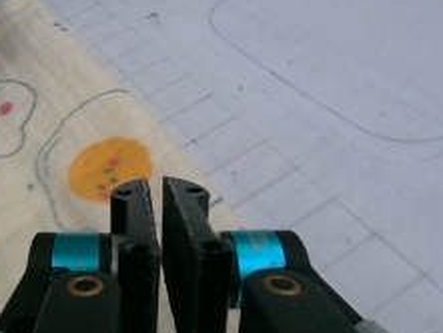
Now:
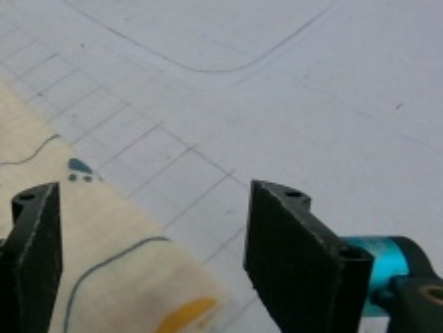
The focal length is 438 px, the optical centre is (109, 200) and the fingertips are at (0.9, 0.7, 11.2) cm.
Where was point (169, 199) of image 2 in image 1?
[350, 294]
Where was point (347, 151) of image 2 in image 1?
out of view
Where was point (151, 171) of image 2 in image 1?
[327, 255]
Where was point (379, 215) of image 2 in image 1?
out of view
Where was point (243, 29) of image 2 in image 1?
[435, 90]
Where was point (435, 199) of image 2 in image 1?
out of view
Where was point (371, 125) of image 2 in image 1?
out of view
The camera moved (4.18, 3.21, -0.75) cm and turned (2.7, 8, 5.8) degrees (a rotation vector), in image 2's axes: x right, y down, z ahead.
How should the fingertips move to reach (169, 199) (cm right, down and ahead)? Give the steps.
Same point in image 1: (350, 294)
Lens distortion: small
Without the rotation = (350, 294) rotated by (-2.7, -8, -5.8) degrees = (286, 288)
Disparity in x = 286 − 169 = 117 px
Pixels from centre = 286 − 109 = 177 px
Depth = (focal length × move right − pixels from centre × move ahead) / disparity = (438 × 4.18 − 177 × (-0.75)) / 117 = (1830.84 − (-132.75)) / 117 = 1963.59 / 117 = 16.8 cm
Right of the camera = (x − centre x) × depth / focal length = (169 − 109) × 16.8 / 438 = 2.3 cm
Down from the camera = (y − centre y) × depth / focal length = (199 − 200) × 16.8 / 438 = 0.0 cm
Offset = (right, down, depth) − fingertips = (2.3, 0.0, 16.8) − (0.9, 0.7, 11.2) = (1.4, -0.7, 5.6) cm
Between the fingers? no
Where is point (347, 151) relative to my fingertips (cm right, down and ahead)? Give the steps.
Same point in image 1: out of view, so can't triangulate
Estimated depth ≈ 16.2 cm
Right of the camera = (x − centre x) × depth / focal length = (347 − 109) × 16.2 / 438 = 8.8 cm
Down from the camera = (y − centre y) × depth / focal length = (151 − 200) × 16.2 / 438 = -1.8 cm
Offset = (right, down, depth) − fingertips = (8.8, -1.8, 16.2) − (0.9, 0.7, 11.2) = (7.9, -2.5, 5.0) cm
Between the fingers? no
